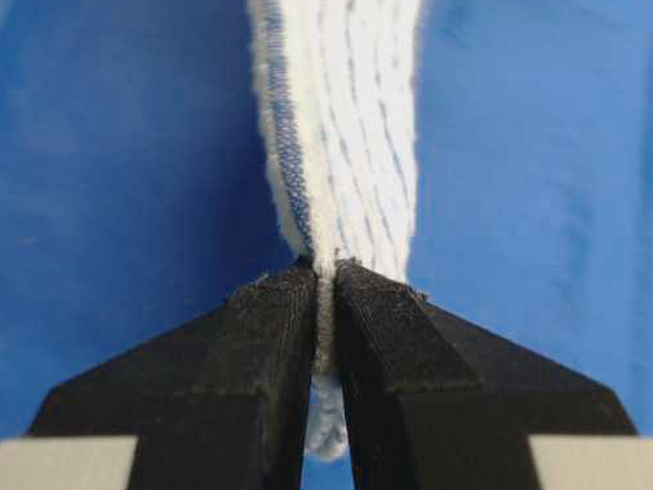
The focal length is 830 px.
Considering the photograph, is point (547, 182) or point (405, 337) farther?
point (547, 182)

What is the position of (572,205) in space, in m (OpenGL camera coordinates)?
(0.104, 0.017, -0.353)

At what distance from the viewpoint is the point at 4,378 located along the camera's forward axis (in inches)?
11.53

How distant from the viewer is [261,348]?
0.10 meters

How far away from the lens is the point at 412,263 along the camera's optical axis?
0.34 meters

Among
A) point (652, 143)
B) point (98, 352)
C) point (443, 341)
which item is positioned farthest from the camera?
point (652, 143)

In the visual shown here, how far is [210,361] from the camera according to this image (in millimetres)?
91

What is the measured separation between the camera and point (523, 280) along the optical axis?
1.111 feet

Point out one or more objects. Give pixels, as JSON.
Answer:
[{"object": "cloth", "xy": [342, 101]}]

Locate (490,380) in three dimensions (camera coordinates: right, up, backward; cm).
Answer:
(1.7, -1.4, -8.4)

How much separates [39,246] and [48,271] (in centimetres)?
1.1

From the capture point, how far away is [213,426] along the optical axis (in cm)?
7.5

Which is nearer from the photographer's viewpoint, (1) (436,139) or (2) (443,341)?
(2) (443,341)

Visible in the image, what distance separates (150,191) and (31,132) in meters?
0.05

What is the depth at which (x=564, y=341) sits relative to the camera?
0.33 metres

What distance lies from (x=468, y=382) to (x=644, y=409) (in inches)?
10.73

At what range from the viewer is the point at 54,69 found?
1.108 ft

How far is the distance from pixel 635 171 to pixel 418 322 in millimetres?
285
